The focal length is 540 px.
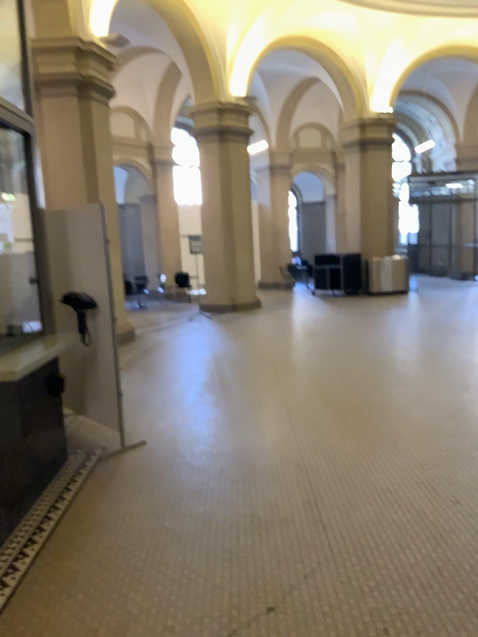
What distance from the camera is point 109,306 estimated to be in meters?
4.26

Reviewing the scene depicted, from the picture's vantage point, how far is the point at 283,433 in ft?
14.0

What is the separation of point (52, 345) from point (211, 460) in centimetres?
139

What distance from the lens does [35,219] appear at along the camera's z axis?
4.38m

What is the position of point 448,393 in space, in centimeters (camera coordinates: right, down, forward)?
(196, 76, 499)

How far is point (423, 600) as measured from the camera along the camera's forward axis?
7.54ft

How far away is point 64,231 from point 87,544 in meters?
2.65

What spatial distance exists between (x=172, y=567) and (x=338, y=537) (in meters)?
0.86

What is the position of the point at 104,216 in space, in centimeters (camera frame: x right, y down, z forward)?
(-103, -73, 412)

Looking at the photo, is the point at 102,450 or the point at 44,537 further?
the point at 102,450

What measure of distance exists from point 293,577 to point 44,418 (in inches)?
81.1

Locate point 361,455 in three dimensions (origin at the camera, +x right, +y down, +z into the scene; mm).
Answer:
(866, 1014, 3771)

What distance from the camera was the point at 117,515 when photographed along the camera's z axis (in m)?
3.12

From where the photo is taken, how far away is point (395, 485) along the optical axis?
10.9ft

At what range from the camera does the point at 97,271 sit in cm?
412

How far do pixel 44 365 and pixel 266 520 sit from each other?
1.85m

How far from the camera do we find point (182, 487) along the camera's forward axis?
3.43 m

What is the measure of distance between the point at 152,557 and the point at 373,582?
1079 millimetres

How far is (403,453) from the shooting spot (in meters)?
3.78
